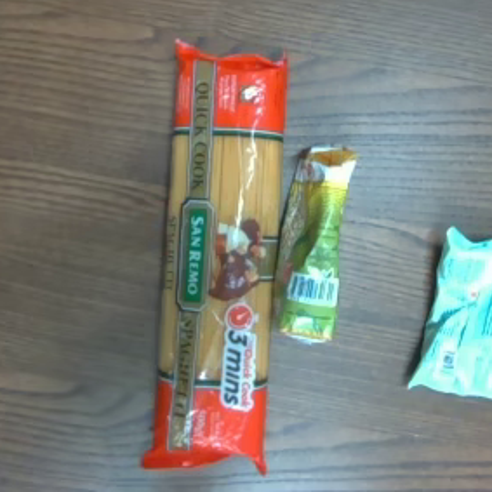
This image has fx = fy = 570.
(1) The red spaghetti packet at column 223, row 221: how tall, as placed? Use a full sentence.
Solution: The red spaghetti packet at column 223, row 221 rises 4.2 centimeters from the tabletop.
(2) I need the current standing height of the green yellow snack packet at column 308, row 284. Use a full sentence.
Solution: The green yellow snack packet at column 308, row 284 rises 5.7 centimeters from the tabletop.
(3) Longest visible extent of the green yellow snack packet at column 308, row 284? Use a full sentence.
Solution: The overall length of the green yellow snack packet at column 308, row 284 works out to 13.7 centimeters.
